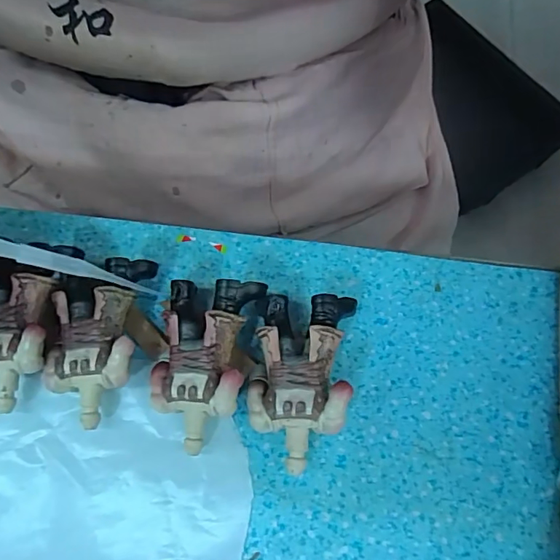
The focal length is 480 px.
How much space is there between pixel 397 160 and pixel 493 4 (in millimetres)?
1058

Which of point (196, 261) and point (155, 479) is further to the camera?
point (196, 261)

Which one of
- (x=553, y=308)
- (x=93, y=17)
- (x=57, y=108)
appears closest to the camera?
(x=553, y=308)

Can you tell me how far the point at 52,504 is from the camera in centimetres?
16.7

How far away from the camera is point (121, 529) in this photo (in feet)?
0.535

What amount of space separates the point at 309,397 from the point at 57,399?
3.78 inches

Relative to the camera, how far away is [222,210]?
0.325 metres

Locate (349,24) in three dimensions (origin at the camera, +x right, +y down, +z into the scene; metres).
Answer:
(0.039, -0.143, 0.266)

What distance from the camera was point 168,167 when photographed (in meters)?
0.307

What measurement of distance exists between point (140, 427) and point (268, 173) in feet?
0.642

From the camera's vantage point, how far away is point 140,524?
0.536 feet

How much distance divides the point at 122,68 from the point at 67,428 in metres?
0.186

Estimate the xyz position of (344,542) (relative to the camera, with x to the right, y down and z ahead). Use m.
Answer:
(0.021, 0.088, 0.162)

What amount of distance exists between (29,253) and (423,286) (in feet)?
0.466

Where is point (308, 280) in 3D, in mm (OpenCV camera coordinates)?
(12, 0, 195)

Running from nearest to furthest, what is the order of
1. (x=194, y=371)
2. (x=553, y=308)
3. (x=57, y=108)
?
(x=194, y=371), (x=553, y=308), (x=57, y=108)

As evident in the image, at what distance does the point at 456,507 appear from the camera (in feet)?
0.535

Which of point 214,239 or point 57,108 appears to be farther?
point 57,108

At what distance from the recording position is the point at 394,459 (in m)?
0.170

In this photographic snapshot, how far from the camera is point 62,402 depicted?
18.1 cm

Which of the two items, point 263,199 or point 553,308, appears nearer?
point 553,308

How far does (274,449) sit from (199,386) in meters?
0.037

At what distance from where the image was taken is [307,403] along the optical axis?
6.28 inches
